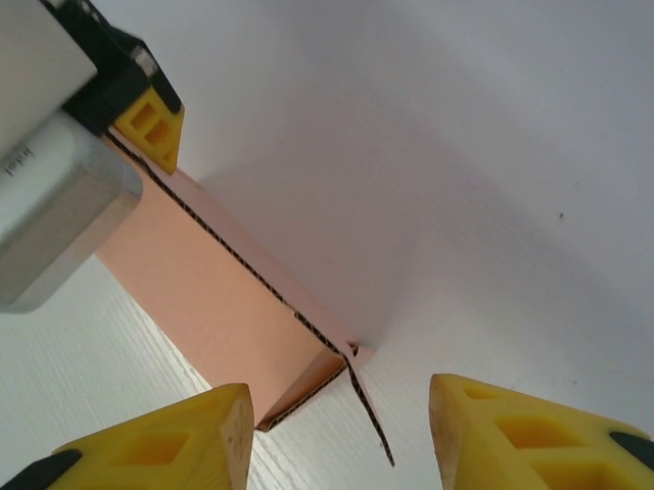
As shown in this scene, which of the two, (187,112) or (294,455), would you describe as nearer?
(294,455)

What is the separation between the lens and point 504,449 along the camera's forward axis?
0.198 ft

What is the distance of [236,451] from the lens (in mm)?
81

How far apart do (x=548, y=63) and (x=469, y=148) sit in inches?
2.68

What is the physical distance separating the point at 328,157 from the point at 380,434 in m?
0.16

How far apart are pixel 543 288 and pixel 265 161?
17.8 centimetres

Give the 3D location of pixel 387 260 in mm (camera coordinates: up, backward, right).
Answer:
(-10, -230, 34)

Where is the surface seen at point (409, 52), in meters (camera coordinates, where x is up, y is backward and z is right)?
(0.120, -0.249, 0.050)

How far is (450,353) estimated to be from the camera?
0.706 feet

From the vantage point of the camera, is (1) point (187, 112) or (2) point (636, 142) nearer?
(2) point (636, 142)

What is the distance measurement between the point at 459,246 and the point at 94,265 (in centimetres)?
23.4

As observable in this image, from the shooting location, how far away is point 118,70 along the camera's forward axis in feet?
0.36

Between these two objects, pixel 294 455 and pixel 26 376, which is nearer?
pixel 294 455

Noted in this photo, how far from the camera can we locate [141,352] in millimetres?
248

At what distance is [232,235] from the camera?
0.816 ft

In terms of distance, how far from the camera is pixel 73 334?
0.26 m

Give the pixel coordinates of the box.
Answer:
(215, 285)

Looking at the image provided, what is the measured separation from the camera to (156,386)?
0.790 feet
